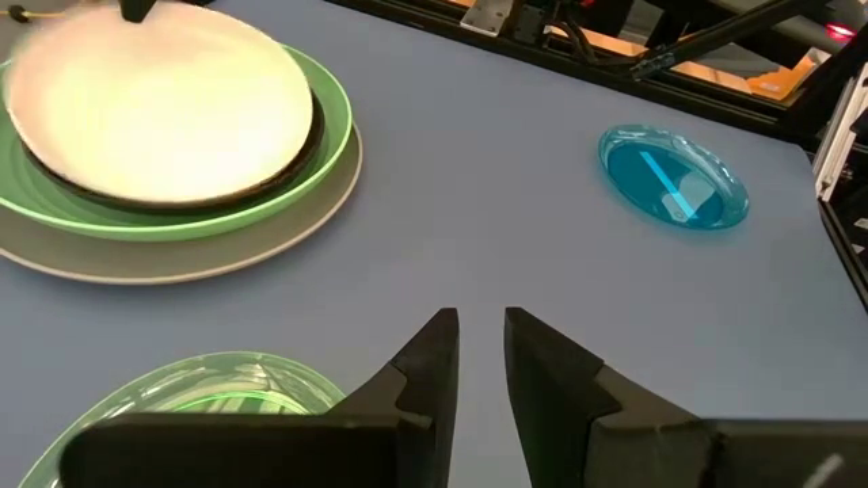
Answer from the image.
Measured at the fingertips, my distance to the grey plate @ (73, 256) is 26.6 centimetres.
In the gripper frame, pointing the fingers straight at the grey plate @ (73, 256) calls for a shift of 22.3 centimetres to the left and 3.6 centimetres down.
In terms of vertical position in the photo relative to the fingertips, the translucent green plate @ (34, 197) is further up.
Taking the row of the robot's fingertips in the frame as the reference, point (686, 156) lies above it.
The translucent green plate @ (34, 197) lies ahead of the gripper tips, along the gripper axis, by 16.0 centimetres.
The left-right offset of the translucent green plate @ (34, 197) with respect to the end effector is 25.4 centimetres to the left.
